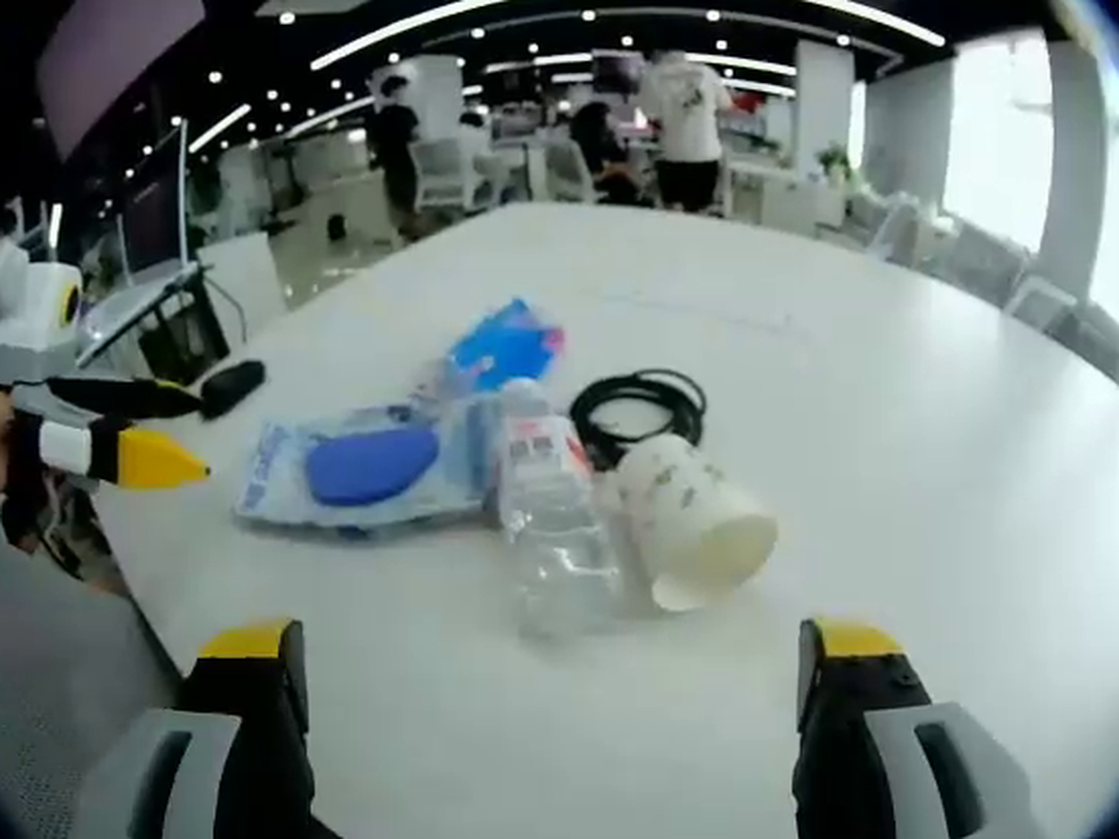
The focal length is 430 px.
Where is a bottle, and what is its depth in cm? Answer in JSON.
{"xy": [567, 567], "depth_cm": 19.5}
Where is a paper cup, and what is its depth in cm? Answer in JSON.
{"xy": [703, 537], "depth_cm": 17.6}
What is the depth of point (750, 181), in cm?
230.3
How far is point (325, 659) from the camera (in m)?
0.192
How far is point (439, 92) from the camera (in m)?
2.613
